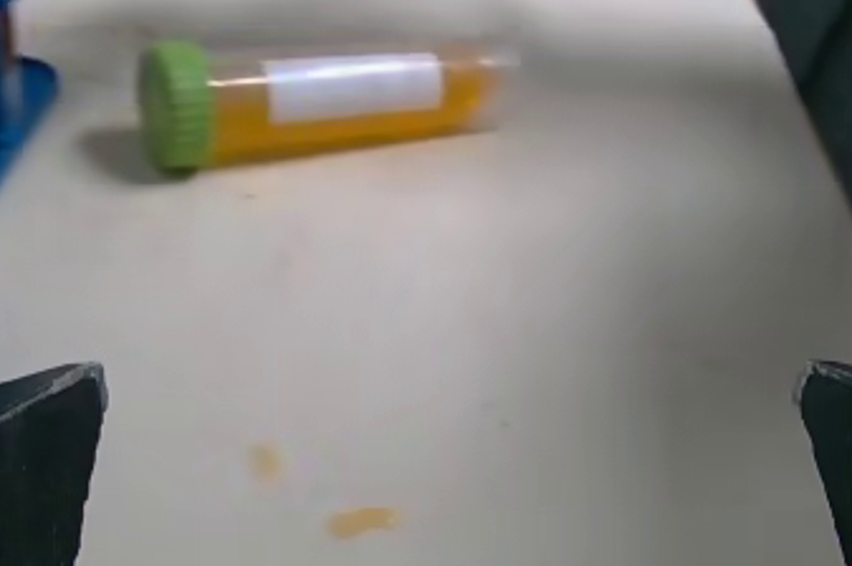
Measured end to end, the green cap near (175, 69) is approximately 35 mm.
